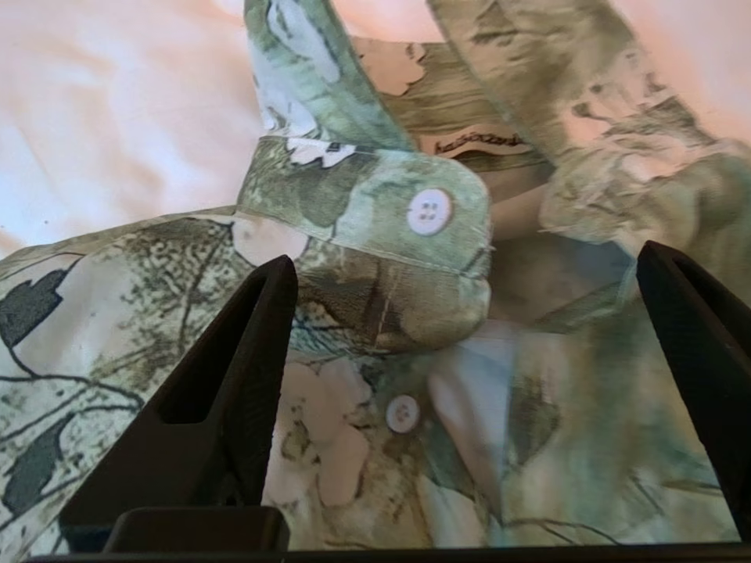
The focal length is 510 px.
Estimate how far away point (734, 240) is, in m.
0.16
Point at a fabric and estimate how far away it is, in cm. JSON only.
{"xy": [551, 138], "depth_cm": 16.9}
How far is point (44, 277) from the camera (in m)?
0.15
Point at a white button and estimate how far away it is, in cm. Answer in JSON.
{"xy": [430, 209], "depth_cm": 13.6}
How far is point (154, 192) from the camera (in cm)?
19.9
